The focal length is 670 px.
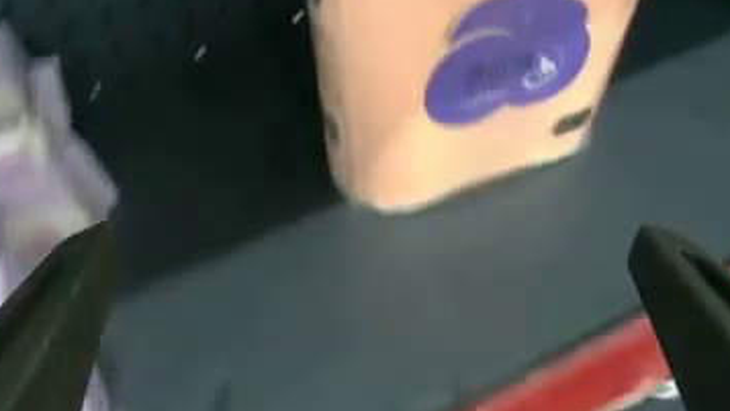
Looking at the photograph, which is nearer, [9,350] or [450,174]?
[9,350]

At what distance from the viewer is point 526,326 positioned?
329mm

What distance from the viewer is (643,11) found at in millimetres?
498

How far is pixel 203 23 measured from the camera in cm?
46.2

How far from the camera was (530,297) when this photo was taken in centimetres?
34.1

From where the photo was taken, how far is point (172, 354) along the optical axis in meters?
0.332

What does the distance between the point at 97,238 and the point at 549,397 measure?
0.257 metres

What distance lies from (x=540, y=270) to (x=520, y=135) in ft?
0.243

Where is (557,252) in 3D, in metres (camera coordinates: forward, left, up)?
(0.359, -0.102, -0.025)

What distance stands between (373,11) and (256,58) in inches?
8.48

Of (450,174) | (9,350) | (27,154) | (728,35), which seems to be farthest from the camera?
(728,35)

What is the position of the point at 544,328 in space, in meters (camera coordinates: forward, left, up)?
(0.328, -0.089, -0.060)

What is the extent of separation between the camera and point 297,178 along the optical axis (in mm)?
407

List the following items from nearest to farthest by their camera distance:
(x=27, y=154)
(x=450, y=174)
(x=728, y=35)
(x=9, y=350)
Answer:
(x=9, y=350) → (x=27, y=154) → (x=450, y=174) → (x=728, y=35)

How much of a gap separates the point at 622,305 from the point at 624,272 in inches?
0.79

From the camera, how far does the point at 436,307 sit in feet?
1.117

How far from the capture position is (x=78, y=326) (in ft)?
0.335

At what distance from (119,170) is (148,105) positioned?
6.0cm

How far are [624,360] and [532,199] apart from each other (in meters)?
0.103

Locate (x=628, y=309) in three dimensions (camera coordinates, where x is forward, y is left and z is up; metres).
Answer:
(0.332, -0.130, -0.052)

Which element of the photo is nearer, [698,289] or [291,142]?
[698,289]

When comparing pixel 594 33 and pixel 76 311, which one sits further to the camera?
pixel 594 33

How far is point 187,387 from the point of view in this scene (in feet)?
1.047
